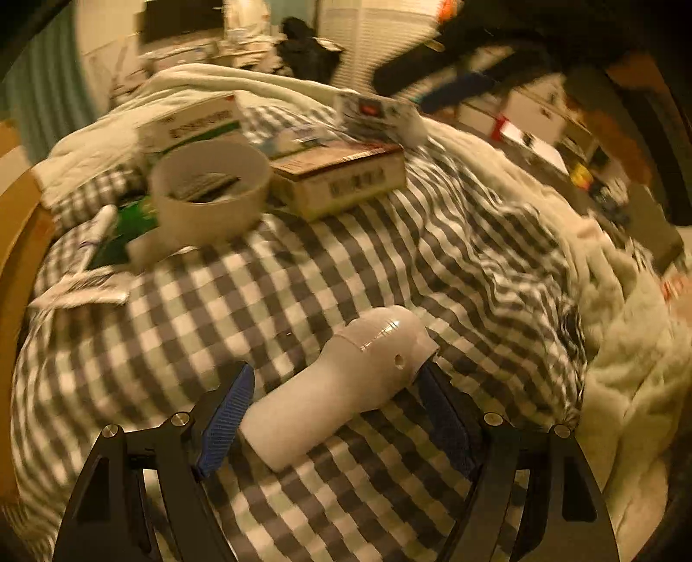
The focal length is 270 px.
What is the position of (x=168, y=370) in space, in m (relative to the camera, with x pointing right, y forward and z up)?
(-0.077, 0.098, -0.034)

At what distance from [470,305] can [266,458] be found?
0.160 m

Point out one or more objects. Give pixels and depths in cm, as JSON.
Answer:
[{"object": "checked cloth", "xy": [302, 281], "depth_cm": 13.5}]

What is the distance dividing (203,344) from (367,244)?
4.10 inches

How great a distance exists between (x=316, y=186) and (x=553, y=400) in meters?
0.200

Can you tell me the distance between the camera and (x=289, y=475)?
0.107 meters

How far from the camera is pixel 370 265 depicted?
0.152 meters

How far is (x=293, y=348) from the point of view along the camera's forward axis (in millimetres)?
127

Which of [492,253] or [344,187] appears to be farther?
[492,253]

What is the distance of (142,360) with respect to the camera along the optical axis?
0.307 ft

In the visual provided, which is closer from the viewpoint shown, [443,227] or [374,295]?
[374,295]

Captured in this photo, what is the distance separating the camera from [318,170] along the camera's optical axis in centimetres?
13.2

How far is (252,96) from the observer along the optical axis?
0.305m

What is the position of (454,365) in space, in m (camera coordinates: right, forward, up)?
(0.070, 0.148, -0.044)

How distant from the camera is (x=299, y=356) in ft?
0.419

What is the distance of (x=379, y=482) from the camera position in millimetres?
108

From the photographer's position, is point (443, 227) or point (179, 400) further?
point (443, 227)

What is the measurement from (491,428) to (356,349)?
0.063 meters
